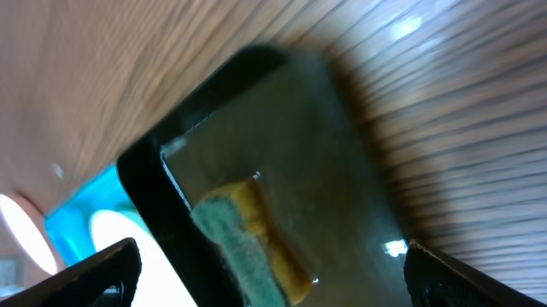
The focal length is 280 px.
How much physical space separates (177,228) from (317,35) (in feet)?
0.623

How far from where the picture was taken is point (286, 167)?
0.178m

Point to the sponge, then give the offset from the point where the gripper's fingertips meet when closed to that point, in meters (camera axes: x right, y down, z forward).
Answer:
(249, 239), offset (-0.015, 0.025, 0.096)

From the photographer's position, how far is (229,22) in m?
0.167

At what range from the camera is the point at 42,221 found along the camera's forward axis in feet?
1.690

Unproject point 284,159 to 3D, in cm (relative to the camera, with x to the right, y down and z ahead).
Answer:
(0.8, 0.5, 17.7)

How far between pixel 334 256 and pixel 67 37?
1.007 ft

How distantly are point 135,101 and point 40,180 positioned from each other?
34.0cm

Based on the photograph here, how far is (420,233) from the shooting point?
15.2cm

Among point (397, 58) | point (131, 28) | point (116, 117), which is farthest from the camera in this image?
point (116, 117)

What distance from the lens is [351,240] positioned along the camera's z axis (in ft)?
0.569

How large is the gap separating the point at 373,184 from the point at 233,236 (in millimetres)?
99

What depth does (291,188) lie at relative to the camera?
0.597 ft

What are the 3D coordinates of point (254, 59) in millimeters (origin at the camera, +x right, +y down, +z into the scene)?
(-8, -44, 131)

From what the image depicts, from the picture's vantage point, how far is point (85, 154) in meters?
0.331

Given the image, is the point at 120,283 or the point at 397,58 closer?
the point at 120,283

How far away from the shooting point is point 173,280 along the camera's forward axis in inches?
12.55
